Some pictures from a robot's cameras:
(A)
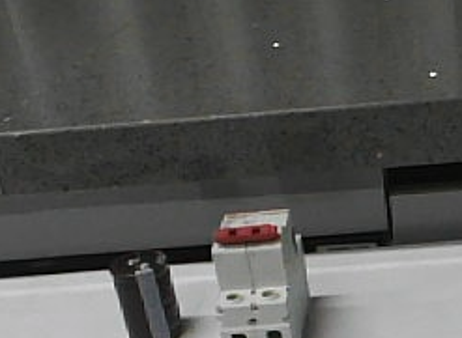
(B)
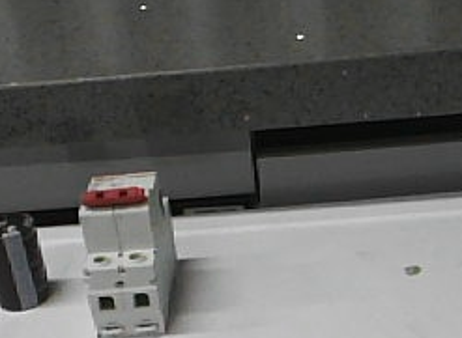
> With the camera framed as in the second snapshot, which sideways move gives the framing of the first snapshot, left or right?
left
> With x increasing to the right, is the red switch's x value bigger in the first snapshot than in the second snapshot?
yes
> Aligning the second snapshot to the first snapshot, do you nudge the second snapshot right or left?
right
